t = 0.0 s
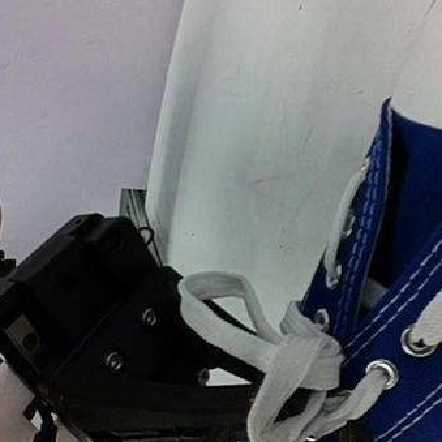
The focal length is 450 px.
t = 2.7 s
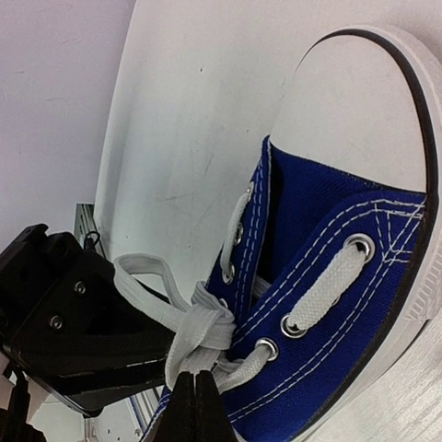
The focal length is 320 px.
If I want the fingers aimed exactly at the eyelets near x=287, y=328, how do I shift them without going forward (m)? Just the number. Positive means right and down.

+0.027, -0.013

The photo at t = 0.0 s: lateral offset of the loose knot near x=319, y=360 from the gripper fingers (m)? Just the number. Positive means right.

+0.006

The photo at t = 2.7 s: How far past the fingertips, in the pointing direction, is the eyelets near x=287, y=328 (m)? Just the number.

0.010

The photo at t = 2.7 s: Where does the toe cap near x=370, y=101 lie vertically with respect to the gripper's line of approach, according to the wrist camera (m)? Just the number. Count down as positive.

-0.084

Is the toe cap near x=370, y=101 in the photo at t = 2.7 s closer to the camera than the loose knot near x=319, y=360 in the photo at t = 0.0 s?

Yes.

